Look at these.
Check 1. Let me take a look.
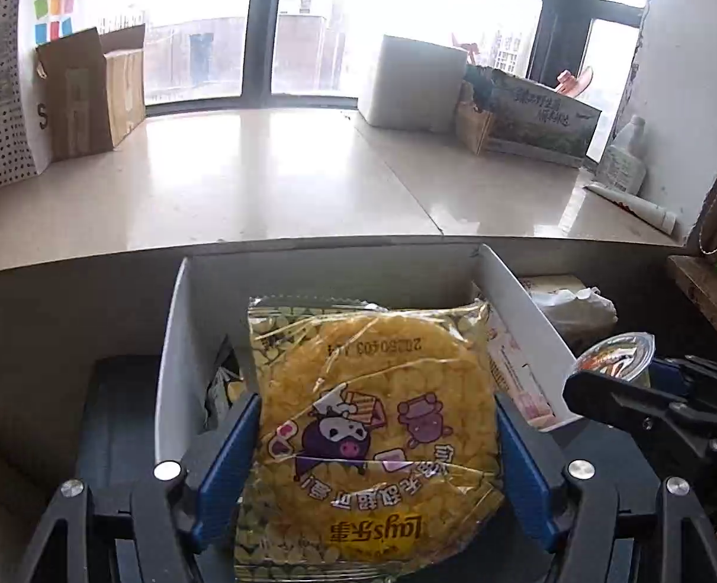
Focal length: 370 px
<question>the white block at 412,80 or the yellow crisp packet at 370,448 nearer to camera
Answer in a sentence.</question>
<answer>The yellow crisp packet is in front.</answer>
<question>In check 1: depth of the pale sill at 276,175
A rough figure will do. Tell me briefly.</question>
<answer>Roughly 40cm from the viewpoint.</answer>
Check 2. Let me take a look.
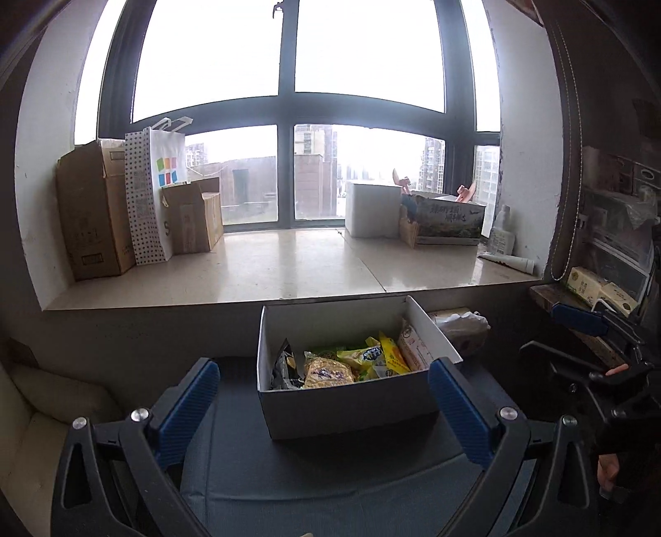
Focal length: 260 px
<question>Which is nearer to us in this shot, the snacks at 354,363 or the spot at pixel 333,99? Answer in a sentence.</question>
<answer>Pretty sure it's the snacks at 354,363.</answer>
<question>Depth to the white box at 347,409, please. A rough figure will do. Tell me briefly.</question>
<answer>Depth: 30cm.</answer>
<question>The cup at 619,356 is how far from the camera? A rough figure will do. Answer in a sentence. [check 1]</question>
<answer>Its depth is about 15cm.</answer>
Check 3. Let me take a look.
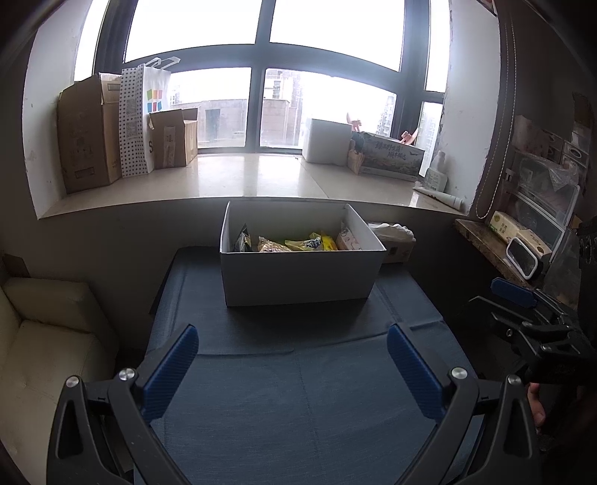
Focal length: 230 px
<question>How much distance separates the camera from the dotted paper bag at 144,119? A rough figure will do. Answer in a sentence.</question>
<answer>I'd estimate 52cm.</answer>
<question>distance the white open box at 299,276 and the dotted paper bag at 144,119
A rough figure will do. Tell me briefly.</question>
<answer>Just about 70cm.</answer>
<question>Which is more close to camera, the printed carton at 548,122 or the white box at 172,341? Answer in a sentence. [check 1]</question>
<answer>Pretty sure it's the white box.</answer>
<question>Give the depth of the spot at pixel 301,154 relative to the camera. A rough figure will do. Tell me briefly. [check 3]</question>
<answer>Around 97cm.</answer>
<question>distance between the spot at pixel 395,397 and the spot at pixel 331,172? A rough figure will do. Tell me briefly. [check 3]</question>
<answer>About 69cm.</answer>
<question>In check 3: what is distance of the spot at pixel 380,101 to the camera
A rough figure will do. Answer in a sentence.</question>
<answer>It's roughly 89cm from the lens.</answer>
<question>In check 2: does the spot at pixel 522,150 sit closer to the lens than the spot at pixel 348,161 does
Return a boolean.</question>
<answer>True</answer>
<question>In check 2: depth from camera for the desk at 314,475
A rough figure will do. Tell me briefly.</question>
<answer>26cm, roughly.</answer>
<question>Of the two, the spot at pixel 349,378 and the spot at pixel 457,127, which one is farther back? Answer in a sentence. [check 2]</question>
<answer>The spot at pixel 457,127, it's more distant.</answer>
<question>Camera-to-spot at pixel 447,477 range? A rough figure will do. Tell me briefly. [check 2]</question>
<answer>Roughly 24cm from the viewpoint.</answer>
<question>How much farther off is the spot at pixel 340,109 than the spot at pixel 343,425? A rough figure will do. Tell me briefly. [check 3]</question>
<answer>65cm.</answer>
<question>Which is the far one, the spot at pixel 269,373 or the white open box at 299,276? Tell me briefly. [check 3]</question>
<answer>The white open box at 299,276, by depth.</answer>
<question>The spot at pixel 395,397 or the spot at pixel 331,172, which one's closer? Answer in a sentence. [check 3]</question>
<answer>The spot at pixel 395,397 is in front.</answer>
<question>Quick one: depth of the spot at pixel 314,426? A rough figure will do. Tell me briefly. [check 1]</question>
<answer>10cm or so.</answer>
